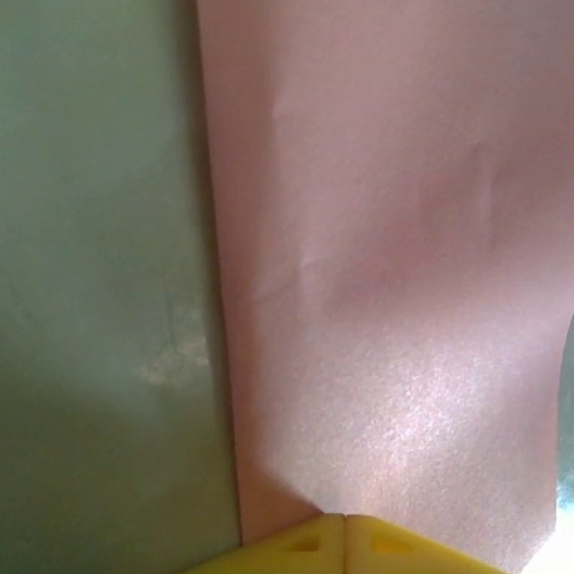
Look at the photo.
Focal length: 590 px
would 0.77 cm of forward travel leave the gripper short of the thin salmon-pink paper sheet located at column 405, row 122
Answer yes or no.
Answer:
yes
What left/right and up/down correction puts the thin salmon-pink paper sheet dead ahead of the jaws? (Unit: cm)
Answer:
0.9 cm right, 6.2 cm up
